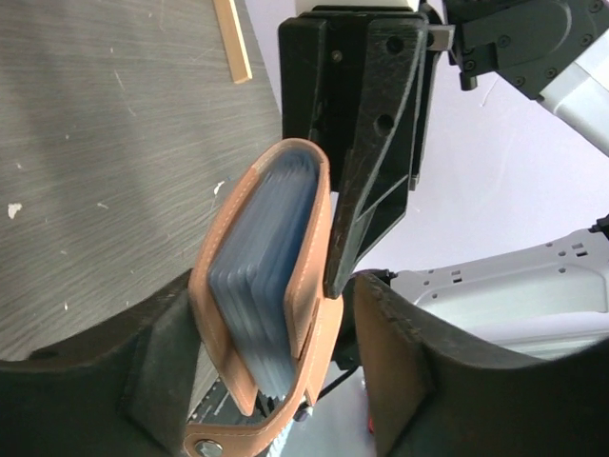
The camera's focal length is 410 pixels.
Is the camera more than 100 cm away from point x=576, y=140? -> Nope
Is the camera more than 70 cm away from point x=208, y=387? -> Nope
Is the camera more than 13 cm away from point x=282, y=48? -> Yep
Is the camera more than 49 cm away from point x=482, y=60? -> Nope
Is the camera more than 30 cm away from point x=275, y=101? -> Yep
